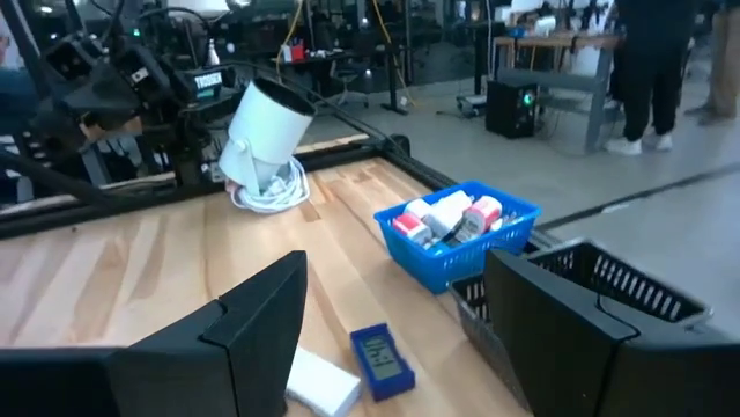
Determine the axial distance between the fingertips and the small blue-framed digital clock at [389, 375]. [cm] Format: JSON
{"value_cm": 12.9}
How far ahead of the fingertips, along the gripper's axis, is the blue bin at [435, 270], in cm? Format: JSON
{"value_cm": 21.9}
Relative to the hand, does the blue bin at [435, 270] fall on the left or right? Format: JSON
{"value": "right"}
